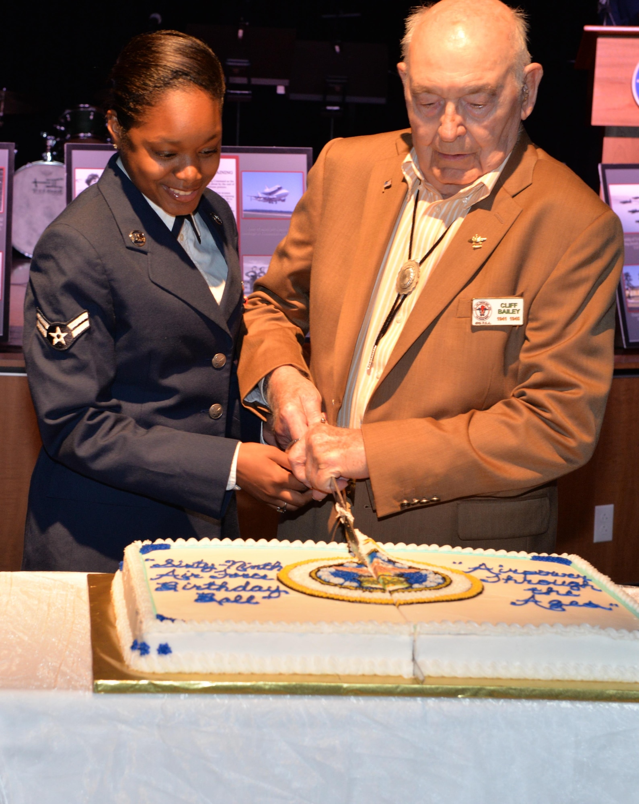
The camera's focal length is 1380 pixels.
Looking at this photo, is the airplane photo at pixel (270, 193) or the name badge at pixel (498, 312) farther from where the picture was taken?
The airplane photo, it's more distant.

I want to know how far the airplane photo at pixel (270, 193) is from the name badge at pixel (498, 312). I need it in m. Round it.
My estimate is 1.4 m.

depth from camera for the bolo tie at pixel (405, 280)
I need it in m. Round it.
The depth is 1.9 m.

